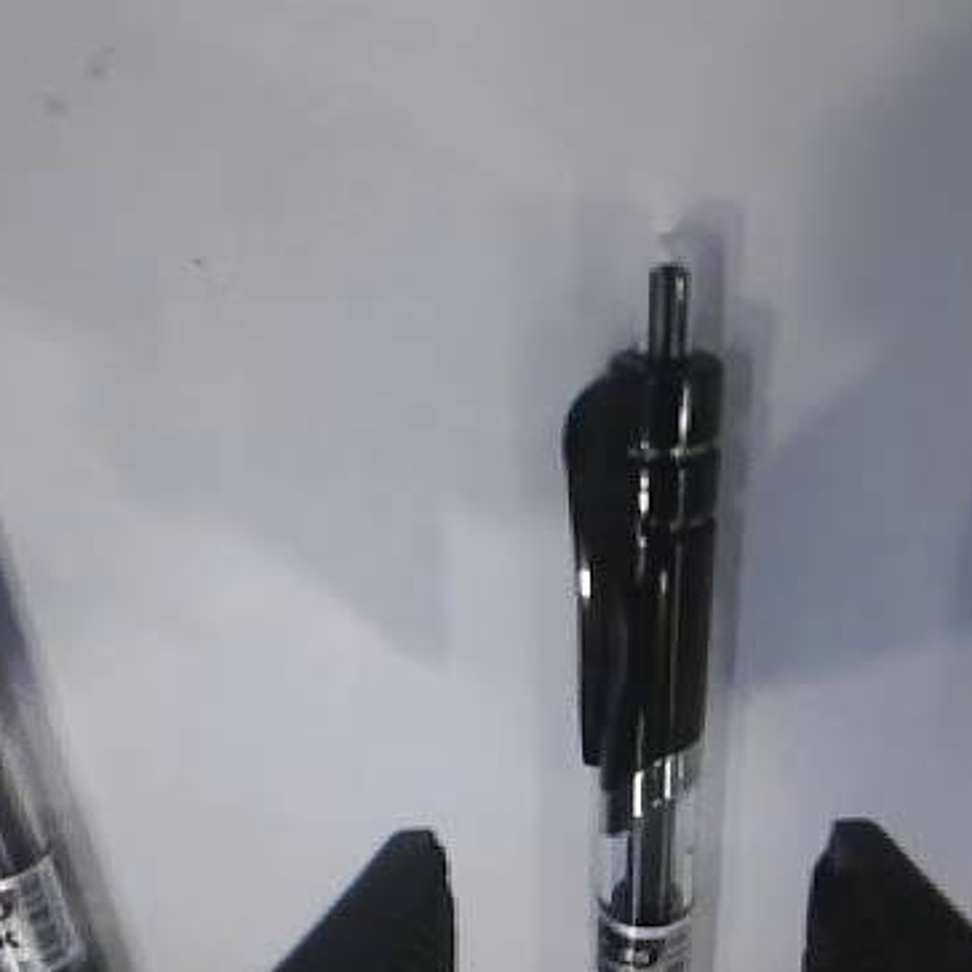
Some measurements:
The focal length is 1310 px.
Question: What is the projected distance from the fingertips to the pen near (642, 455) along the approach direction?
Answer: ~2.3 centimetres

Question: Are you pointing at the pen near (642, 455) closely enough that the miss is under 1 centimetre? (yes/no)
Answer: no

